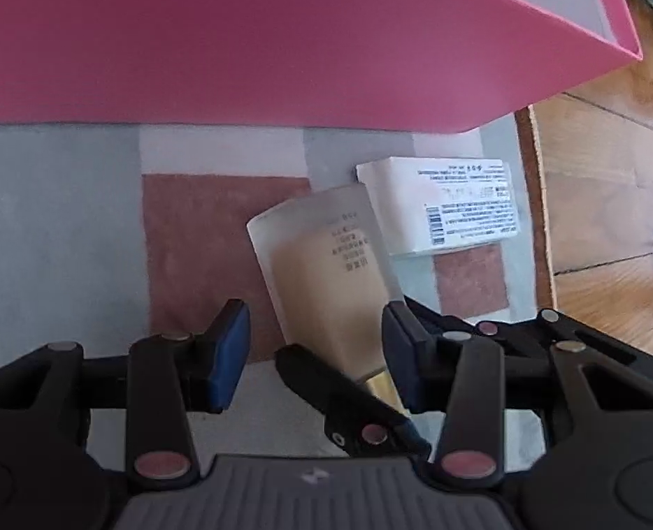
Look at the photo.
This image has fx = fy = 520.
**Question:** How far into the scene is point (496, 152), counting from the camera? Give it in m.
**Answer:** 0.276m.

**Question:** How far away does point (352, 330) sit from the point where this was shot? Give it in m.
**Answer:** 0.163m.

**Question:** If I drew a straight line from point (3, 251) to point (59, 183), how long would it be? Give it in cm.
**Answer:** 2.8cm.

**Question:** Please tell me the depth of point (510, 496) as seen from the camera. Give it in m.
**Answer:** 0.061m.

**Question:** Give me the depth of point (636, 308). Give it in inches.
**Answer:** 15.2in.

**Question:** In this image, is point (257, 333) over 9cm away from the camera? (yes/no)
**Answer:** Yes.

